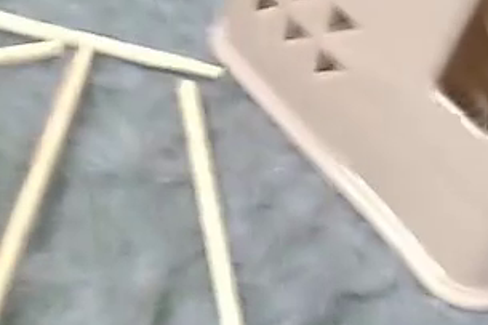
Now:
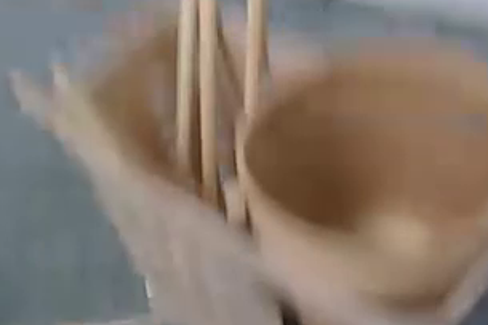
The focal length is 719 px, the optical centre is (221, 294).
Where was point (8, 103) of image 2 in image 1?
out of view
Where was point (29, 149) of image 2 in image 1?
out of view
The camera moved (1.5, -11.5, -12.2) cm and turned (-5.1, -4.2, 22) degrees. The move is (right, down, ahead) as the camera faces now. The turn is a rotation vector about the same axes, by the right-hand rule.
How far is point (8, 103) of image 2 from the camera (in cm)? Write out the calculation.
Match in image 1: out of view, so can't triangulate
Depth by eye ≈ 43.6 cm
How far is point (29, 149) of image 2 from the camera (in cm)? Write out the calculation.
Match in image 1: out of view, so can't triangulate
Depth by eye ≈ 42.1 cm
